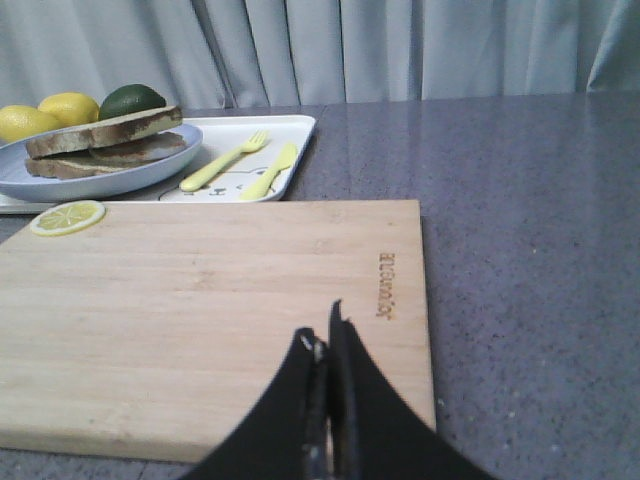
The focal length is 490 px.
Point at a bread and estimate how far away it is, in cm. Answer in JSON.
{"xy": [136, 125], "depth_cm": 46.5}
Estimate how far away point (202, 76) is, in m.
0.758
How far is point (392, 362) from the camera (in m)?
0.246
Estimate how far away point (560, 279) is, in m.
0.320
